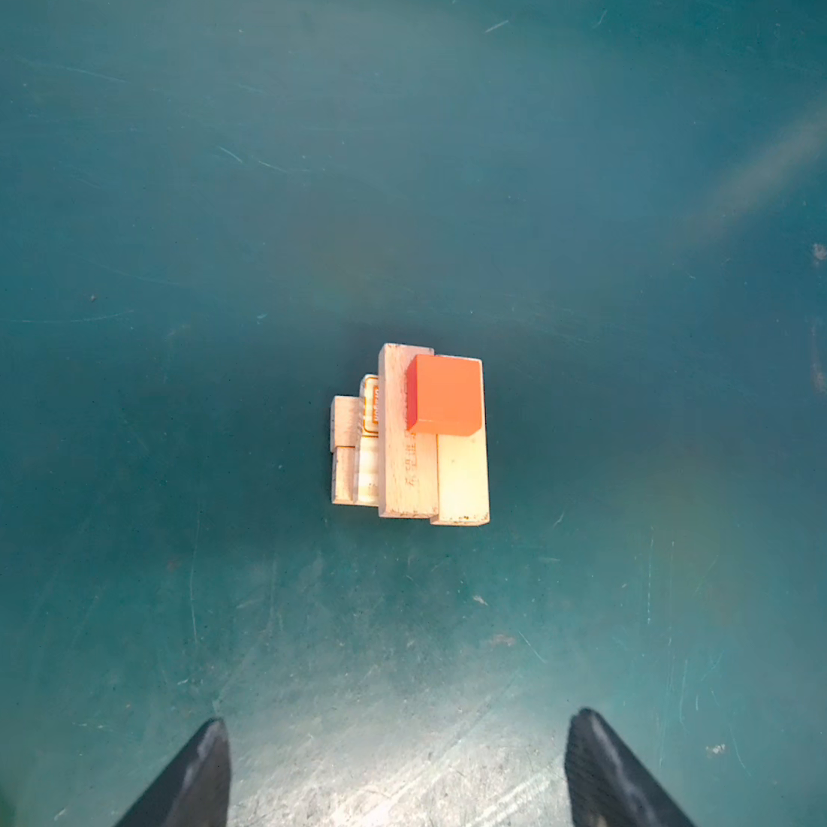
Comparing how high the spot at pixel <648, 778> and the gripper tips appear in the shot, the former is lower.
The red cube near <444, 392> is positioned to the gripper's right.
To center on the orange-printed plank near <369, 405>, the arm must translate left.
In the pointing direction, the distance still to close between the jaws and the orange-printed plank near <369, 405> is 161mm.
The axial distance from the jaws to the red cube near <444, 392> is 143mm.
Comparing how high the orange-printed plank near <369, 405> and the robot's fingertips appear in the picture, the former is higher.
